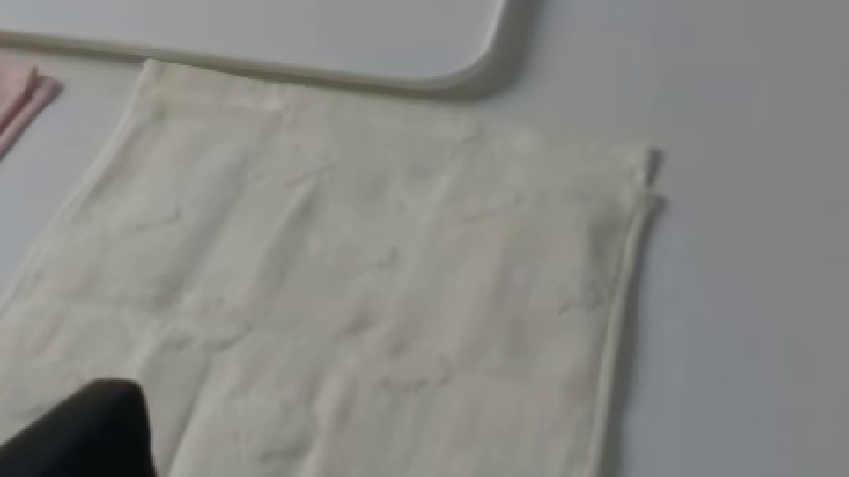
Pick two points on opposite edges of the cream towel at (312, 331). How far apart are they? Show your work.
True size ≈ 24.9 cm
Endpoints: (19, 273), (612, 392)
Size in pixels = √((612 - 19)² + (392 - 273)²) = 605 px
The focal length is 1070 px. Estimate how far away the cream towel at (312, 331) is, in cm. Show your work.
Depth = focal length × true size / size in pixels = 1070 × 24.9 / 605 = 44.0 cm
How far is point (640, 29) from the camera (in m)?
0.557
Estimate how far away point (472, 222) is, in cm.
46.8
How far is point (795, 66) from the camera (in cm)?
53.9
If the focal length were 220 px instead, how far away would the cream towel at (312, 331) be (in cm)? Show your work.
Depth = focal length × true size / size in pixels = 220 × 24.9 / 605 = 9.1 cm
